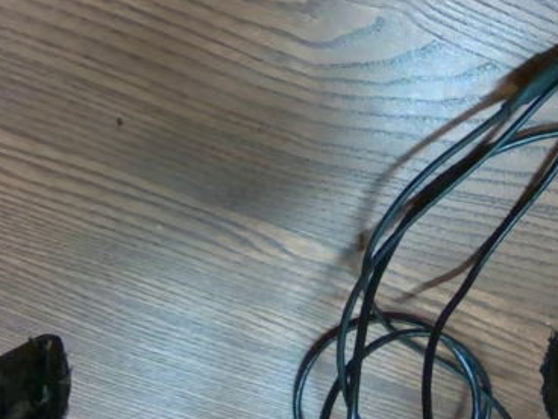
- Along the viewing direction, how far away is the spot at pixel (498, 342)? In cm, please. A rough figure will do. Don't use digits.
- Twenty-nine centimetres.
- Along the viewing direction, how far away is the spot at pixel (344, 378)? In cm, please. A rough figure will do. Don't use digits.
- Twenty-nine centimetres.
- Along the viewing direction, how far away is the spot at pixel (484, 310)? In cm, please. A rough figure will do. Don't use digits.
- Twenty-eight centimetres.
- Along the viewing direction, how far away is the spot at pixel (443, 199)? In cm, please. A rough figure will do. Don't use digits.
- Twenty-six centimetres.
